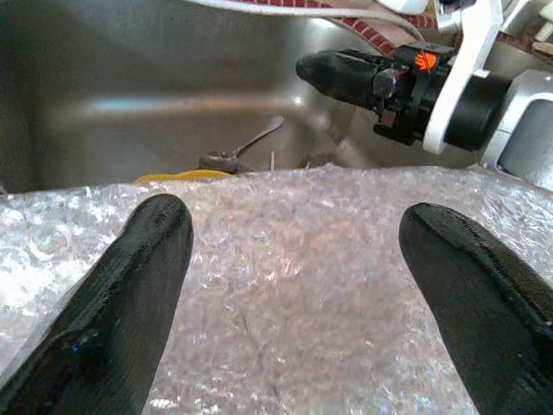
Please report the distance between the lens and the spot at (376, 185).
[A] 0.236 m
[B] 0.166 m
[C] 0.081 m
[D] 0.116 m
B
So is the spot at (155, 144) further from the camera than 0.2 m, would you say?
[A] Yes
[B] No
A
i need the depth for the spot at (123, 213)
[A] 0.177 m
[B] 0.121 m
B
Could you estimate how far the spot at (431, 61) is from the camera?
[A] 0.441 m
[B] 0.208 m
B
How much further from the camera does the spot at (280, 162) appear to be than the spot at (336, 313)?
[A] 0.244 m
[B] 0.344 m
B
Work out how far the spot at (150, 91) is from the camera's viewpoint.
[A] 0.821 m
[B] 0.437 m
B
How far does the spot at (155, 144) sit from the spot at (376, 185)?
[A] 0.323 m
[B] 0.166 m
A
